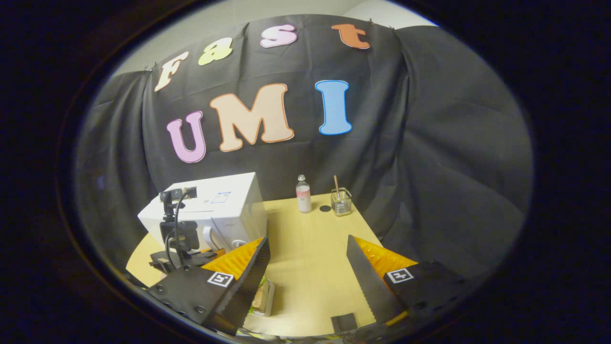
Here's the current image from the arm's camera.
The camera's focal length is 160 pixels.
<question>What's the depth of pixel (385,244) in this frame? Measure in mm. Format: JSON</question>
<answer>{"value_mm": 956}</answer>
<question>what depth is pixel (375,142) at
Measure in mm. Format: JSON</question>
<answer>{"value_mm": 714}</answer>
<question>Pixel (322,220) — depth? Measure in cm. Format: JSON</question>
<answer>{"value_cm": 62.5}</answer>
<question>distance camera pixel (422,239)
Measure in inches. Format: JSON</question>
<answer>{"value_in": 24.0}</answer>
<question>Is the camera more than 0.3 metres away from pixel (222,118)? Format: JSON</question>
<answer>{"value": true}</answer>
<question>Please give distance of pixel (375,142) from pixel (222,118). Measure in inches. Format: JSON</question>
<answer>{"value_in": 30.3}</answer>
